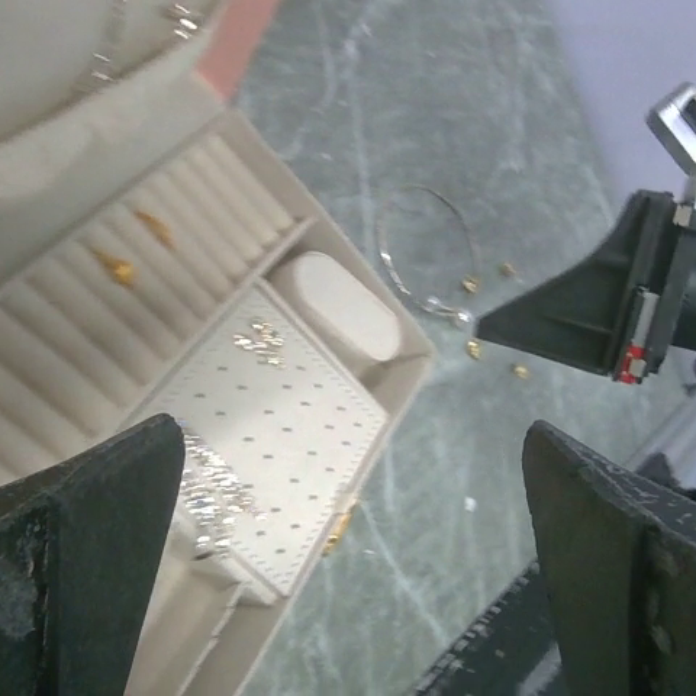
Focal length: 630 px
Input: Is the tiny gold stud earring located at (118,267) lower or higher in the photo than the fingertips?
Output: Higher.
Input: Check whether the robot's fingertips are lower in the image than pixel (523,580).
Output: No.
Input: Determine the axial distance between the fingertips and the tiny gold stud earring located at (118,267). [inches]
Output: 4.2 inches.
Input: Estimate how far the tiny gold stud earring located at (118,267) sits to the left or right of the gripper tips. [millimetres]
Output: Left by 100 millimetres.
